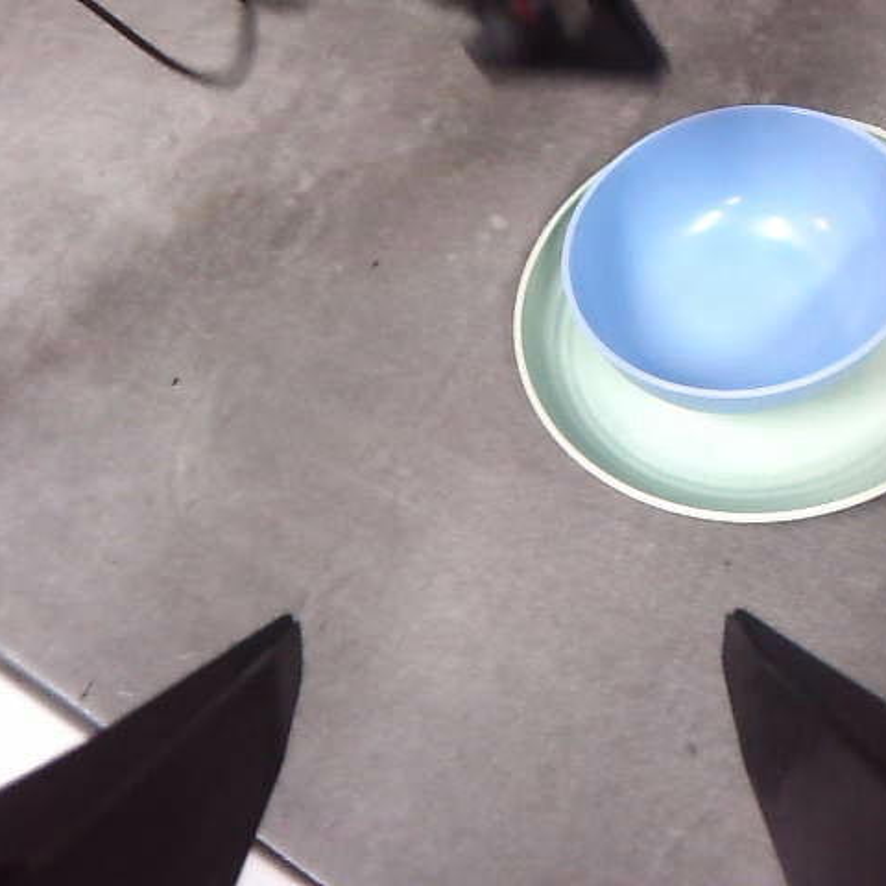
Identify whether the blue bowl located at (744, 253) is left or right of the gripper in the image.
Right

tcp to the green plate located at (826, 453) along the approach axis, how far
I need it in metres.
0.203 metres

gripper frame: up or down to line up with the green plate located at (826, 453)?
Down

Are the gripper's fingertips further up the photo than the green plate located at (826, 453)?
No

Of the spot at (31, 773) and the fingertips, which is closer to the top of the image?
The fingertips

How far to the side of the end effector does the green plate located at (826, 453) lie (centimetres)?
Right: 12.5 centimetres

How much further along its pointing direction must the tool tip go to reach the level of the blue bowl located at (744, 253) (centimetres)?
28.2 centimetres

